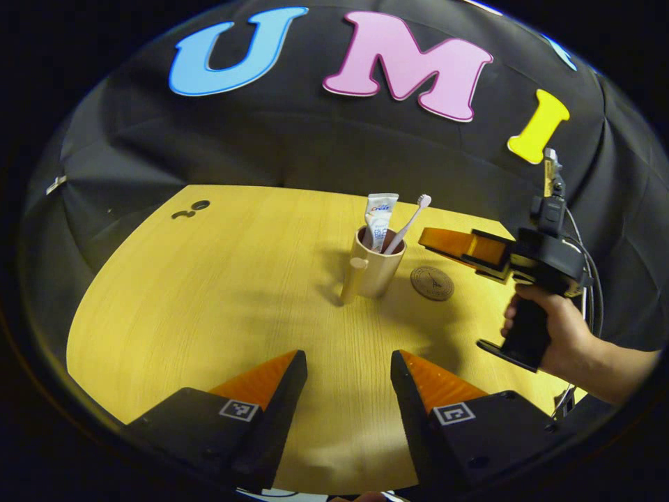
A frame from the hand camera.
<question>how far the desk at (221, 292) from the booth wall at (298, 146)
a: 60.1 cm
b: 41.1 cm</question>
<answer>b</answer>
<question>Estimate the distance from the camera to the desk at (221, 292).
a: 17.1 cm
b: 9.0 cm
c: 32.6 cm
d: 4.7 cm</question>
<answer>c</answer>
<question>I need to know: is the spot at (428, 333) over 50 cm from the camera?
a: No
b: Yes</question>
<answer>a</answer>
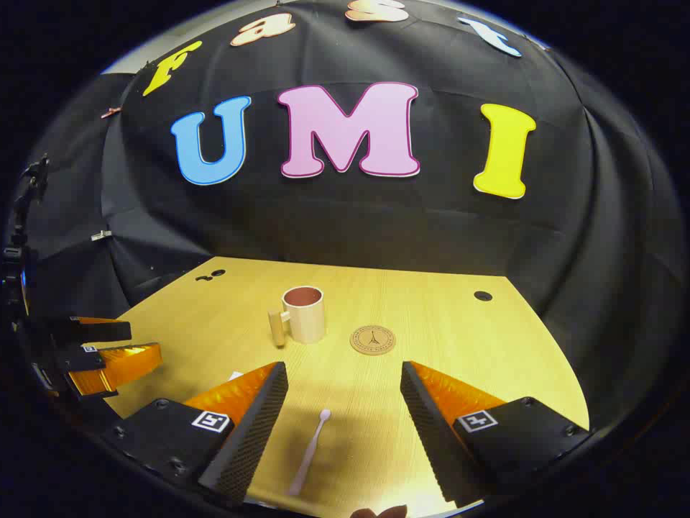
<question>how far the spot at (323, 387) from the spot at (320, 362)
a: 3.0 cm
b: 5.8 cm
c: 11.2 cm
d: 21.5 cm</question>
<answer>b</answer>
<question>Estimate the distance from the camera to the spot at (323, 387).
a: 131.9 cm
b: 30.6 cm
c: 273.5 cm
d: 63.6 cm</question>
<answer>b</answer>
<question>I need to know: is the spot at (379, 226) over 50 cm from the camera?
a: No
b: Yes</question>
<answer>b</answer>
